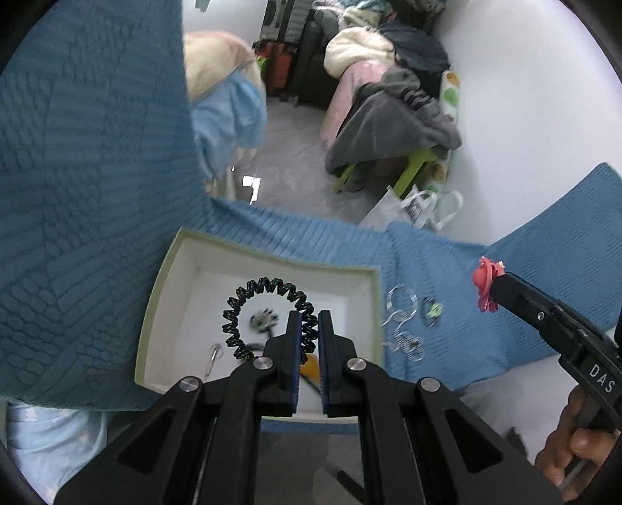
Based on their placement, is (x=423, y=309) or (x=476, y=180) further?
(x=476, y=180)

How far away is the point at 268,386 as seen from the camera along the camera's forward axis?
71 mm

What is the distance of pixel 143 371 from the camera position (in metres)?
0.168

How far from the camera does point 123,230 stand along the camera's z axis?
0.535 feet

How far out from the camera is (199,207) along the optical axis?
1.107ft

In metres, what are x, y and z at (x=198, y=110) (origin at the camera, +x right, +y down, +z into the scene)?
(-0.186, -0.245, 0.317)

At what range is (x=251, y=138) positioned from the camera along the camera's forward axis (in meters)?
0.593

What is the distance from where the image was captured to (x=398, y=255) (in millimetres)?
427

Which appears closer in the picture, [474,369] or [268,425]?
[268,425]

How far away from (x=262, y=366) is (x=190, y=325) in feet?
0.867

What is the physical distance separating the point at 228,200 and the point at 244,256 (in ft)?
0.580

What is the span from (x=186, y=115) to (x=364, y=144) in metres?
0.701

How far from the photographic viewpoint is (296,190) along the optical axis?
1020 millimetres

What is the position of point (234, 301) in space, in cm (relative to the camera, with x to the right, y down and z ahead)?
(-4.4, 2.7, 13.6)

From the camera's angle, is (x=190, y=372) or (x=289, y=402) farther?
(x=190, y=372)

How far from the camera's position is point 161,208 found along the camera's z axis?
0.228 m

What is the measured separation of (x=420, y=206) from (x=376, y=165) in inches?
16.19
